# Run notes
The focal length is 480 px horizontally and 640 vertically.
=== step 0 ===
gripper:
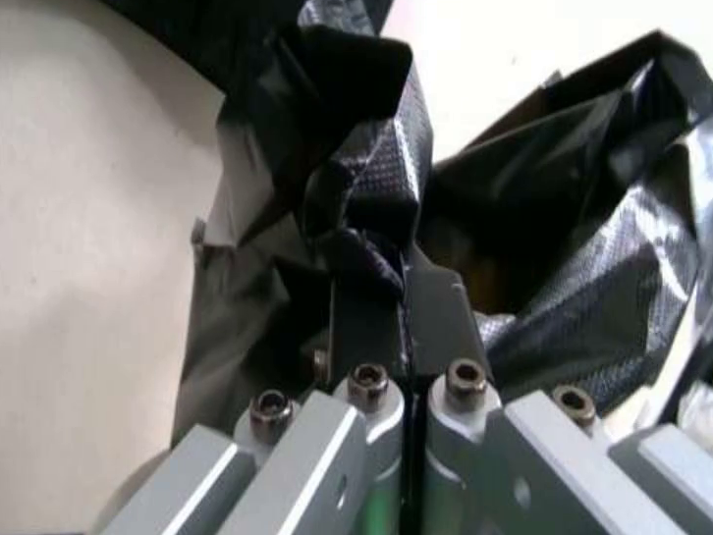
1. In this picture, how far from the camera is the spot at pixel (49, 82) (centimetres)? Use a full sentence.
The image puts the spot at pixel (49, 82) at a depth of 30.5 centimetres.
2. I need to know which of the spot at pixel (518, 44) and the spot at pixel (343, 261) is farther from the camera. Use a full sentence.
Of the spot at pixel (518, 44) and the spot at pixel (343, 261), the more remote from the camera is the spot at pixel (518, 44).
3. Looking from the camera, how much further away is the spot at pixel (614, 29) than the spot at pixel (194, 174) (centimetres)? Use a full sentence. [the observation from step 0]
Depth-wise, the spot at pixel (614, 29) exceeds the spot at pixel (194, 174) by 30.2 centimetres.
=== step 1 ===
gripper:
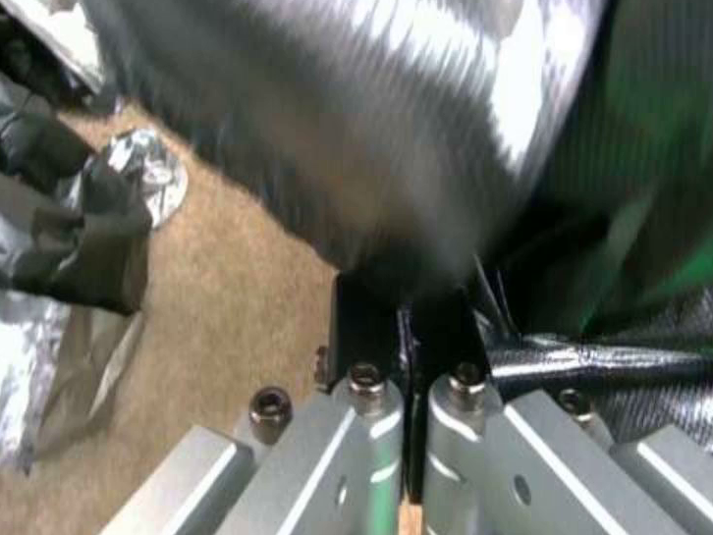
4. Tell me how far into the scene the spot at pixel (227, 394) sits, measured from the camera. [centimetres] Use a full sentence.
The spot at pixel (227, 394) sits 31.7 centimetres from the camera.
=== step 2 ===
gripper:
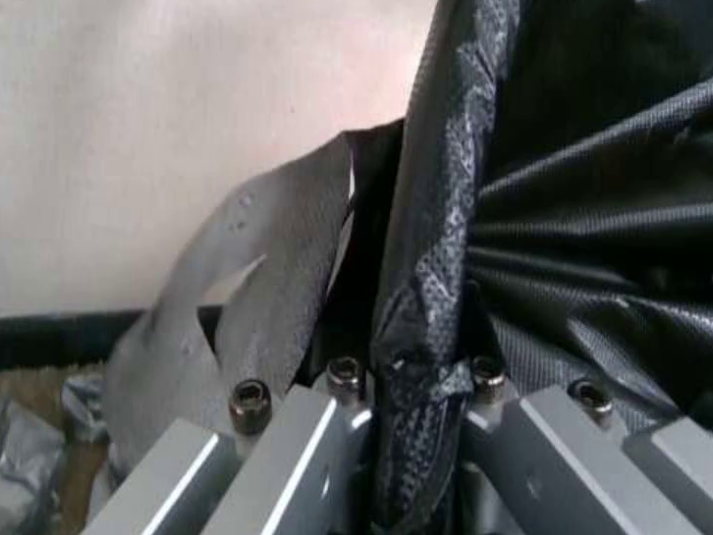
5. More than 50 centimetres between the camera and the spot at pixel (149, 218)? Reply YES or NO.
NO
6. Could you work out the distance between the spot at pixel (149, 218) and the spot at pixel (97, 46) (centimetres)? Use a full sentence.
The Euclidean distance from the spot at pixel (149, 218) to the spot at pixel (97, 46) measures 11.6 centimetres.
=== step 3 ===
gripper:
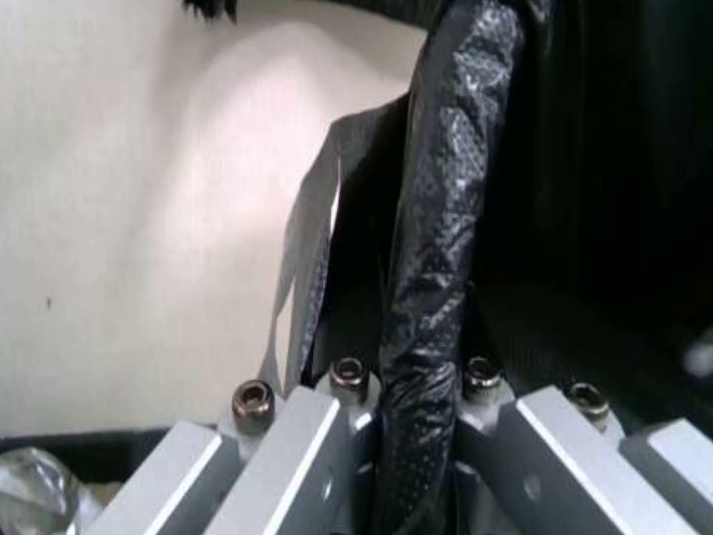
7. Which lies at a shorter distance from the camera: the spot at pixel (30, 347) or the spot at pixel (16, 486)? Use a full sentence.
From the camera's viewpoint, the closer of the spot at pixel (30, 347) and the spot at pixel (16, 486) is the spot at pixel (16, 486).
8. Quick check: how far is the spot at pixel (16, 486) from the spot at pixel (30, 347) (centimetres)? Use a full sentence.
Going straight from the spot at pixel (16, 486) to the spot at pixel (30, 347) covers 10.1 centimetres.
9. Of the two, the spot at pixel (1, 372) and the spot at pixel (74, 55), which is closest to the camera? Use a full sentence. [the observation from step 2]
Weighing the spot at pixel (1, 372) against the spot at pixel (74, 55) for camera distance, the nearer is the spot at pixel (74, 55).
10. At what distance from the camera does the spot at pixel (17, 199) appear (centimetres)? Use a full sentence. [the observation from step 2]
The spot at pixel (17, 199) is at a depth of 31.6 centimetres.
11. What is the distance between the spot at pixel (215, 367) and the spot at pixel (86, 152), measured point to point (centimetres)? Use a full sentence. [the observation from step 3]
The 3D distance between the spot at pixel (215, 367) and the spot at pixel (86, 152) comes to 19.7 centimetres.
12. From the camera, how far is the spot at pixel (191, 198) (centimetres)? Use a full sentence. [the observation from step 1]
Looking through the camera, the spot at pixel (191, 198) is about 36.9 centimetres away.
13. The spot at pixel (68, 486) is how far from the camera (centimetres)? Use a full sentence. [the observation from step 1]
Seen from the camera, the spot at pixel (68, 486) lies at a depth of 29.3 centimetres.
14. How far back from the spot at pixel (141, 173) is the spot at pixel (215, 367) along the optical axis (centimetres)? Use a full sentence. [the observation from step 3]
Subtracting the depth of the spot at pixel (141, 173) from that of the spot at pixel (215, 367) gives 9.6 centimetres.
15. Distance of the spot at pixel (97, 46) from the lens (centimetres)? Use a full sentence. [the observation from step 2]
The range from the camera to the spot at pixel (97, 46) is 26.9 centimetres.
